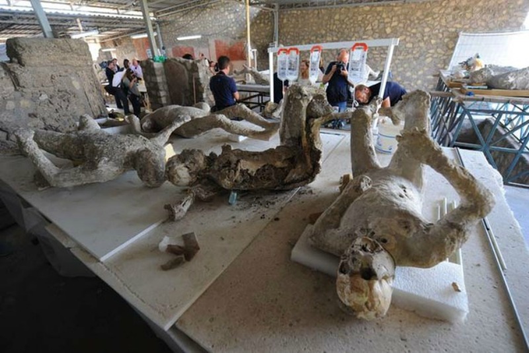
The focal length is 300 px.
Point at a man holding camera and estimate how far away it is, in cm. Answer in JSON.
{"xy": [338, 83], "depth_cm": 296.1}
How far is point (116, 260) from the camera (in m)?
1.22
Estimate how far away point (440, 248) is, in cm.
88.4
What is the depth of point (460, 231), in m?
0.88
